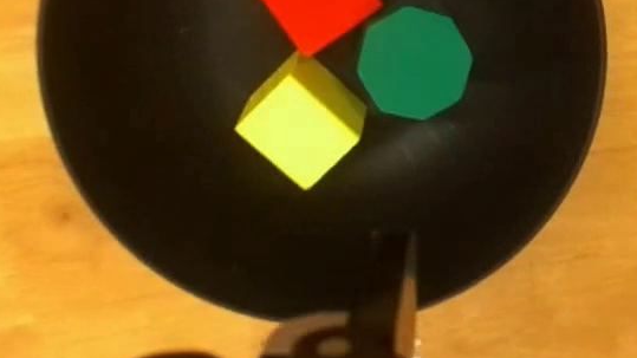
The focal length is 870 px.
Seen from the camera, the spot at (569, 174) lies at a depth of 27.1 centimetres.
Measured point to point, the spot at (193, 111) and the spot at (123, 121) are 3.4 centimetres apart.
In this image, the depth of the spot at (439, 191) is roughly 31.6 centimetres.
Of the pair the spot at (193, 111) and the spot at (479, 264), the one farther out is the spot at (193, 111).
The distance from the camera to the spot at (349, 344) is 11.8 centimetres.
